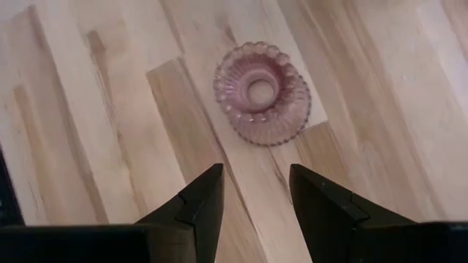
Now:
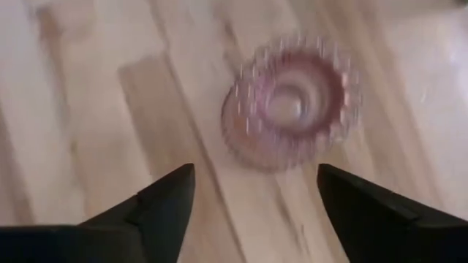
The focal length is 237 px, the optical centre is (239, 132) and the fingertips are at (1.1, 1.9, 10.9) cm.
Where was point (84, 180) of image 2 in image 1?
[128, 160]
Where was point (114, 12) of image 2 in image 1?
[141, 29]
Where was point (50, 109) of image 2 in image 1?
[101, 108]
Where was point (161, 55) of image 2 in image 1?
[178, 60]
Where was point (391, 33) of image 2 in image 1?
[371, 22]
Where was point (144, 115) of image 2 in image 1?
[168, 108]
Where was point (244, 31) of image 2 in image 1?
[241, 33]
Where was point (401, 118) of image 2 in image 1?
[383, 98]
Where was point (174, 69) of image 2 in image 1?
[188, 70]
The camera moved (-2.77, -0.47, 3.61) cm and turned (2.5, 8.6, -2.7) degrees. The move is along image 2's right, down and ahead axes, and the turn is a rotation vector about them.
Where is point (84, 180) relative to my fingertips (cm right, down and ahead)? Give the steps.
In image 1: (128, 160)
Lens distortion: small, but the shift is too small to rely on once the turn is undone
Depth ≈ 16.6 cm
Right of the camera = (x - centre x) × depth / focal length = (84 - 239) × 16.6 / 237 = -10.9 cm
Down from the camera = (y - centre y) × depth / focal length = (180 - 132) × 16.6 / 237 = 3.4 cm
From the fingertips = (right, down, depth) - fingertips = (-10.9, 3.4, 16.6) - (1.1, 1.9, 10.9) = (-12.0, 1.5, 5.7) cm
Between the fingers? no
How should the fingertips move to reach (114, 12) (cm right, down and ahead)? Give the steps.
In image 1: (141, 29)
Lens distortion: small
Without the rotation = (141, 29) rotated by (-2.5, -8.6, 2.7) degrees = (104, 28)
Shift in y = 28 - 12 = 16 px
Pixels from centre = 28 - 132 = -104 px
Depth = (focal length × move down - pixels from centre × move ahead) / shift = (237 × (-0.47) - (-104) × 3.61) / 16 = (-111.39 - (-375.44)) / 16 = 264.05 / 16 = 16.5 cm
Right of the camera ≈ -8.8 cm
Down from the camera ≈ -8.5 cm
From the fingertips = (right, down, depth) - fingertips = (-8.8, -8.5, 16.5) - (1.1, 1.9, 10.9) = (-9.9, -10.4, 5.6) cm
Between the fingers? no
